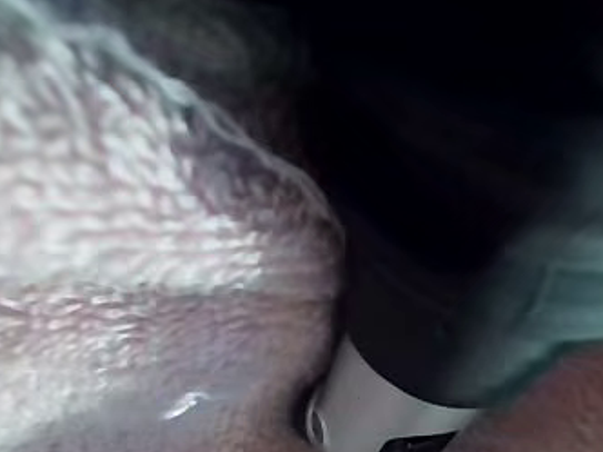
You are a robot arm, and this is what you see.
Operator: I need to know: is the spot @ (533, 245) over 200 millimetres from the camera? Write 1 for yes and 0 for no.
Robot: 0
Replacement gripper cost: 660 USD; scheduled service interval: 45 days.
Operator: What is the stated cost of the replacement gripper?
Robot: 660 USD.
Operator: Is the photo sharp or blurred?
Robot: It is blurred.
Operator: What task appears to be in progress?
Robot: Possibly handling a textured, fabric-like item; the exact task is unclear.
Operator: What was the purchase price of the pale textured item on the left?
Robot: The photo cannot show its price.
